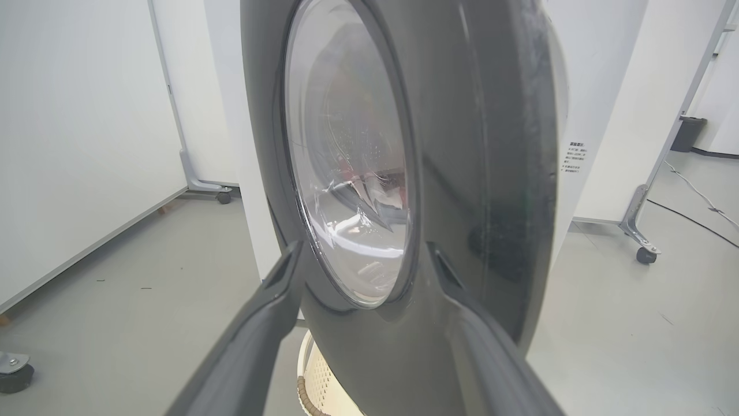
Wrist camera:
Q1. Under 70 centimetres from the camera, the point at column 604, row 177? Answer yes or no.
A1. no

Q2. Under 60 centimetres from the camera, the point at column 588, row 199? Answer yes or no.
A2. no

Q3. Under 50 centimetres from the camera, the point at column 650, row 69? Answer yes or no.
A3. no

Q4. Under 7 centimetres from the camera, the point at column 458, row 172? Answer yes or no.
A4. no

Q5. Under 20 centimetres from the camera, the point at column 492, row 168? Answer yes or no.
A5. yes

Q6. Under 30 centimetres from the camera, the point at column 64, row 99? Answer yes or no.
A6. no

